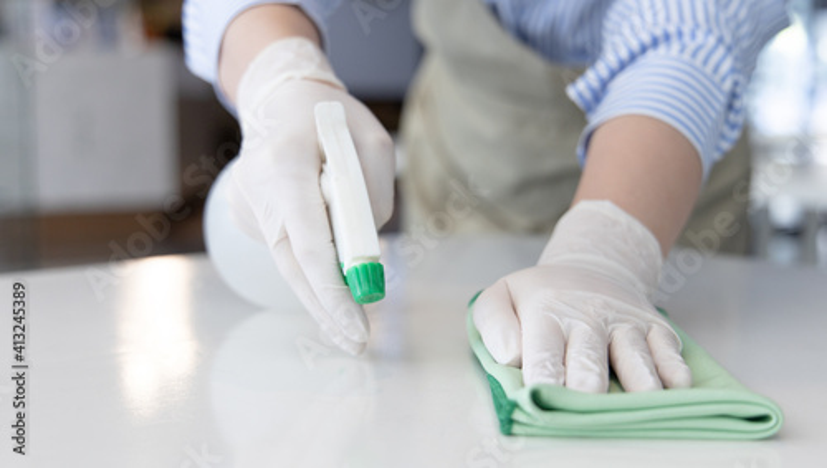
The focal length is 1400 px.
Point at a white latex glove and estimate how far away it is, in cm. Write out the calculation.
Pixel: (295, 177)
Edge pixels: (282, 42), (344, 349)
Size in pixels = √((344 − 282)² + (349 − 42)²) = 313 px
Actual size ≈ 20.9 cm
Distance from the camera = focal length × actual size / size in pixels = 1400 × 20.9 / 313 = 93.5 cm
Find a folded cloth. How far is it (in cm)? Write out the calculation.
Pixel: (631, 410)
Edge pixels: (492, 394), (779, 414)
Size in pixels = √((779 − 492)² + (414 − 394)²) = 288 px
Actual size ≈ 15.6 cm
Distance from the camera = focal length × actual size / size in pixels = 1400 × 15.6 / 288 = 75.8 cm
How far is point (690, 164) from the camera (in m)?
1.038
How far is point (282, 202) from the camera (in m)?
0.912
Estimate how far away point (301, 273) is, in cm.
92.2
